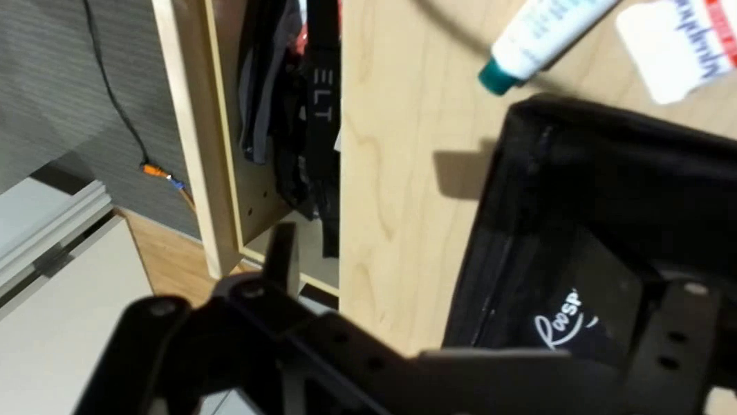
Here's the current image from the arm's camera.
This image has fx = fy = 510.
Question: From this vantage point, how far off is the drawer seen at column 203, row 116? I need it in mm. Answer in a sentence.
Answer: The drawer seen at column 203, row 116 lies at roughly 428 mm from the camera.

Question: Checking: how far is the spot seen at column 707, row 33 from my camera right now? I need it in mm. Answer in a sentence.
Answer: The distance between the lens and the spot seen at column 707, row 33 is 130 mm.

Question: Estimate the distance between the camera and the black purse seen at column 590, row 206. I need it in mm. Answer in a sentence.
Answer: The camera sees the black purse seen at column 590, row 206 at a depth of 166 mm.

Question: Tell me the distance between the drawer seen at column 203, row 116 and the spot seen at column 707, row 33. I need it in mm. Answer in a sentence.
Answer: Between the drawer seen at column 203, row 116 and the spot seen at column 707, row 33, the distance is 376 mm.

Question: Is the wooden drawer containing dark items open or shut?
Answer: Open

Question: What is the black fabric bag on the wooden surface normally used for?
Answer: Holding or carrying small items

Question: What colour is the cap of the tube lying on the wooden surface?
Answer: Dark green

